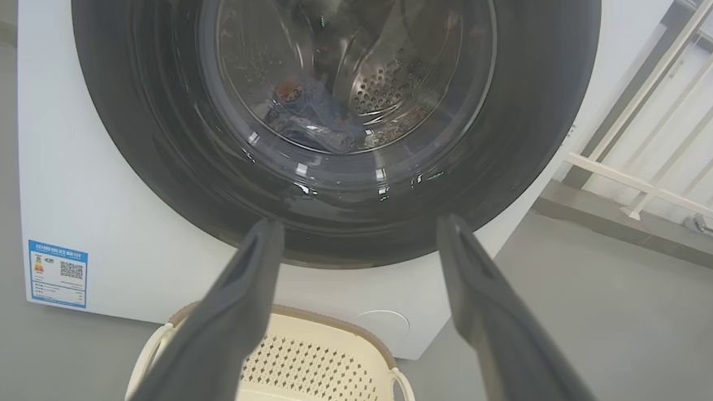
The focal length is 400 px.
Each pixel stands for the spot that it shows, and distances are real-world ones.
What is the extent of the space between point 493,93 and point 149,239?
1.411ft

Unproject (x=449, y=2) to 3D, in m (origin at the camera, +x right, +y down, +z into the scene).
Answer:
(0.090, -0.191, 0.372)

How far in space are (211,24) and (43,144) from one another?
213 millimetres

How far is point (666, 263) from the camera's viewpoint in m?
1.572

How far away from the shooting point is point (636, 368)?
3.050 ft

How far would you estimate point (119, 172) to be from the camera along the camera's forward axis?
42.9 cm

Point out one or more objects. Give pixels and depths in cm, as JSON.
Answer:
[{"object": "drum", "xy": [386, 87], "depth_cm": 43.0}]

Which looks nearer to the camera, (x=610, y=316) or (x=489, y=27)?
(x=489, y=27)

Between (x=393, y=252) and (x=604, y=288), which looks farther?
(x=604, y=288)

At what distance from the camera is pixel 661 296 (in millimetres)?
1307

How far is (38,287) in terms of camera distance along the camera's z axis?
1.676ft

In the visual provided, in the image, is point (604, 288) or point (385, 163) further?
point (604, 288)

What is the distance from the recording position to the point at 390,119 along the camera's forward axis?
1.485ft

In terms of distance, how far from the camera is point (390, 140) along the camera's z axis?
469 millimetres

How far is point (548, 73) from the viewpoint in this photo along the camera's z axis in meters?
0.379

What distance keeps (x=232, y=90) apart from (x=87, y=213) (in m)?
0.222

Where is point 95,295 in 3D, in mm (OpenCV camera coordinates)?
(-339, 124, 527)

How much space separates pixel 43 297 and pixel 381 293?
446 millimetres
